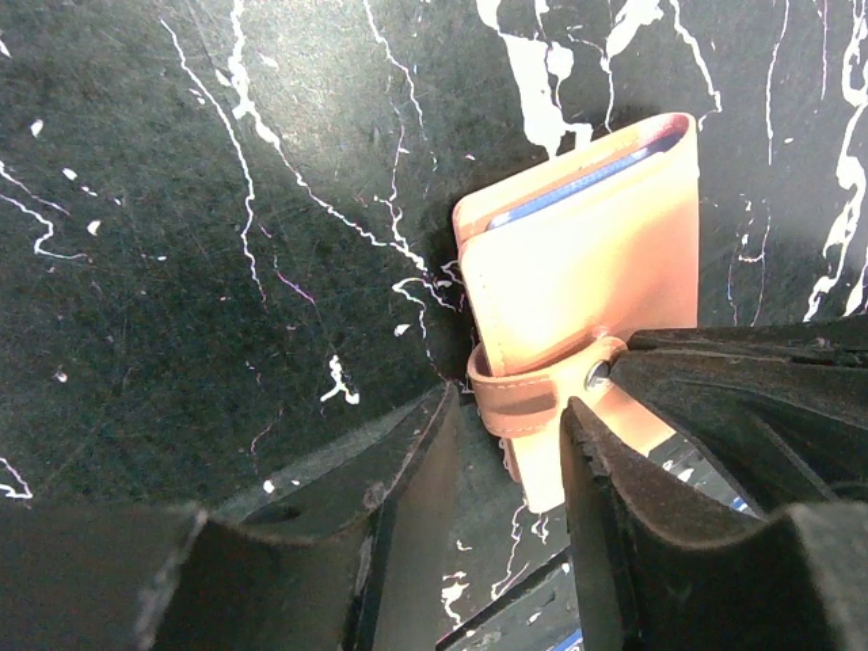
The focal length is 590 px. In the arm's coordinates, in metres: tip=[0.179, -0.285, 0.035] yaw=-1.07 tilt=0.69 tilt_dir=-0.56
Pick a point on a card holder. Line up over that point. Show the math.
Card holder: pixel (578, 274)
Where the gripper would land: (500, 396)
Offset right in the picture ≈ 0.023 m
Offset up in the picture ≈ 0.030 m
Picture right, in the arm's axes = (cos(yaw), sin(yaw)) = (cos(-1.07), sin(-1.07)) = (0.480, -0.877)
Picture up, in the arm's axes = (-sin(yaw), cos(yaw)) = (0.877, 0.480)
Move = offset right × picture right + offset up × picture up = 0.023 × (0.480, -0.877) + 0.030 × (0.877, 0.480) = (0.037, -0.006) m
New position = tip + move = (0.179, -0.285) + (0.037, -0.006) = (0.216, -0.291) m
Distance to move = √(0.037² + (-0.006)²) = 0.037 m
Lined up before the move (within 0.02 m)? 0.037 ≥ 0.02, so no
